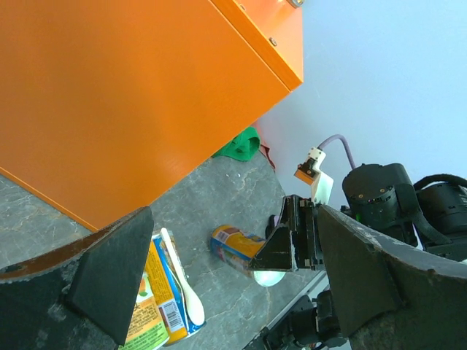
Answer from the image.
<question>What lateral offset do the fingertips have to make up to be aligned with the white spoon (millimetres)? Return JSON. Use signs: + is left.</question>
<answer>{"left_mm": 52}</answer>
<question>How far in the gripper's pointing direction does the can at x=236, y=247 lie beyond the fingertips (millimetres)? Return JSON.</question>
<answer>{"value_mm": 129}</answer>
<question>Approach-axis distance from fingertips to the white spoon, please. Measure in millimetres. Return JSON.</question>
<answer>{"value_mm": 18}</answer>
